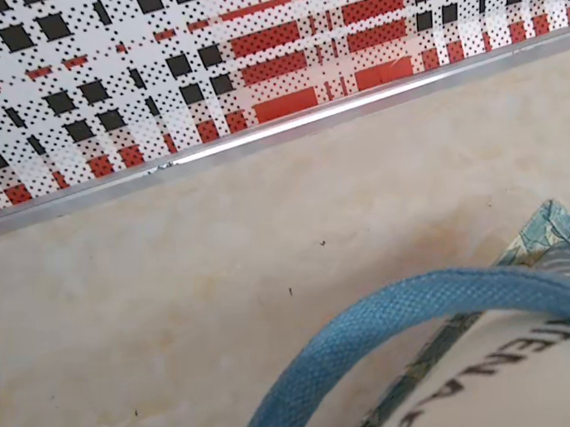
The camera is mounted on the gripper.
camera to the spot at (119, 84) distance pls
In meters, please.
Maybe 0.587 meters.
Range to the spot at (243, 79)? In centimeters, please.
Its depth is about 60.5 centimeters.
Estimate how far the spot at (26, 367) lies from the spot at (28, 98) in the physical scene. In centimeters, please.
It comes to 23.3 centimeters.
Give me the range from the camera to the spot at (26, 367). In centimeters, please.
It's about 48.9 centimeters away.
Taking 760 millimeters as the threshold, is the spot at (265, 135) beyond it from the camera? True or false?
False.
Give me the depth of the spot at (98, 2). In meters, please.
Approximately 0.529 meters.
